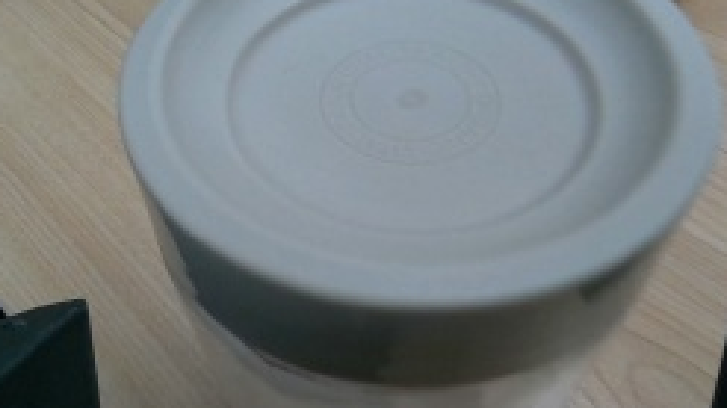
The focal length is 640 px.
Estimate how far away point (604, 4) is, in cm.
9.4
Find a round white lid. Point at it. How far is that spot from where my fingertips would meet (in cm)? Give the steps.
Where the fingertips would meet: pixel (395, 323), depth ≈ 11.2 cm
Round white lid: pixel (421, 102), depth ≈ 9.2 cm
Ahead = object depth − fingertip depth = 9.2 − 11.2 = -2.0 cm
Right of the fingertips ≈ 0.2 cm
Down from the fingertips ≈ -3.3 cm
Total distance = √(ahead² + right² + down²) = √((-2.0)² + 0.2² + (-3.3)²) = 3.9 cm
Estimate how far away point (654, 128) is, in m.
0.080
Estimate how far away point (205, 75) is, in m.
0.092
